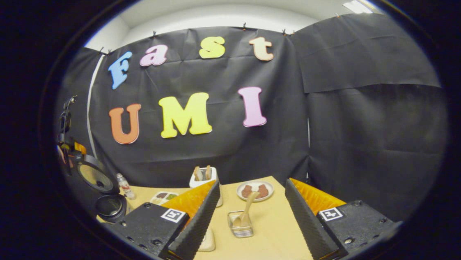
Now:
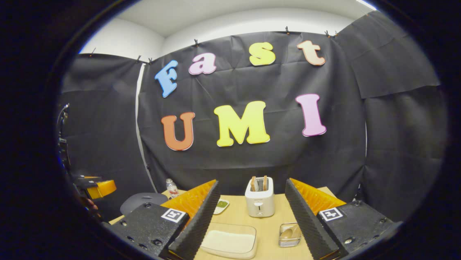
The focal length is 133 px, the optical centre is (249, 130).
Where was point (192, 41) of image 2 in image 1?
[151, 33]
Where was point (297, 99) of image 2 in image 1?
[239, 91]
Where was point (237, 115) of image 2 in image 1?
[180, 106]
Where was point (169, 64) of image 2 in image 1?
[124, 55]
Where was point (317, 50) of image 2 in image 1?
[267, 47]
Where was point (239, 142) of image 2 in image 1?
[183, 133]
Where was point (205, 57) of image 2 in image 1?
[158, 49]
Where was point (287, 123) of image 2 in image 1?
[228, 114]
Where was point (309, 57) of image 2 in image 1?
[258, 53]
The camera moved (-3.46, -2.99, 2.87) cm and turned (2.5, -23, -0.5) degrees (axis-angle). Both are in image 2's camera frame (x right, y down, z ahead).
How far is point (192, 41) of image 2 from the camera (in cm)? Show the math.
Match in image 1: (151, 33)
Lens distortion: too large to triangulate
Estimated depth ≈ 96.3 cm
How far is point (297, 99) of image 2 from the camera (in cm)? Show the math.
Match in image 1: (239, 91)
Lens distortion: too large to triangulate
Estimated depth ≈ 84.7 cm
